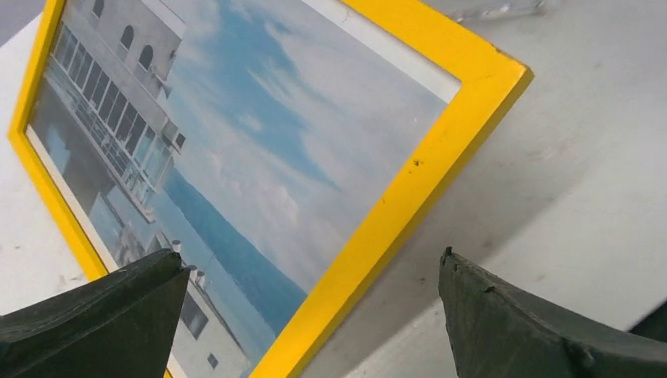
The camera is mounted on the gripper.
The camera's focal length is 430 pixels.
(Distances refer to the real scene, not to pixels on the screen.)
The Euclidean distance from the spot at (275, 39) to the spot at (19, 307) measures 388 mm.
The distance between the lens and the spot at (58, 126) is 437 mm.
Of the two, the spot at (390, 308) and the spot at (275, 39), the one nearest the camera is the spot at (275, 39).
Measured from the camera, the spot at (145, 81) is 342 mm away.
